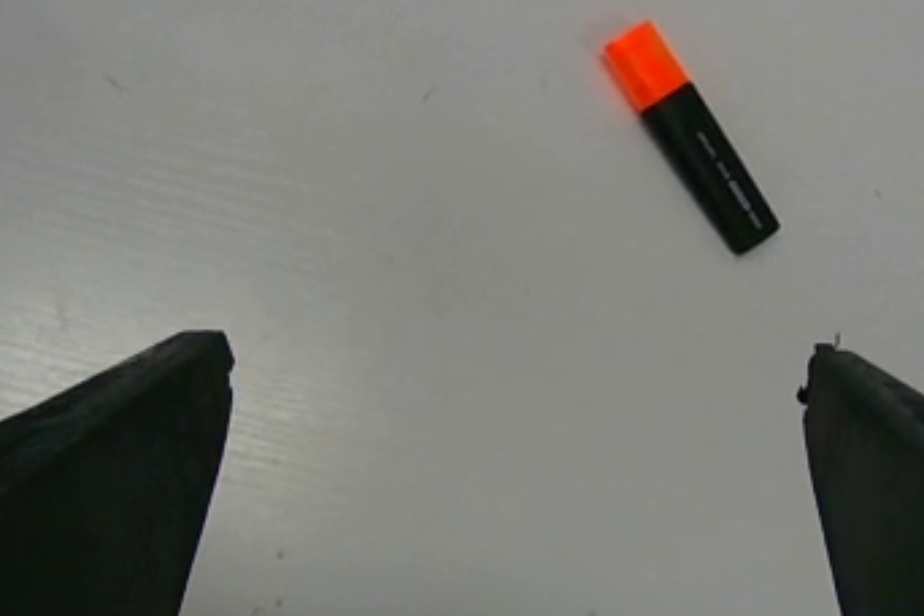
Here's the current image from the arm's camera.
How much does the wrist need to advance for the fingertips to be even with the orange cap, in mm?
251mm forward.

Which way is the orange cap, left or right of the gripper jaws?
The orange cap? right.

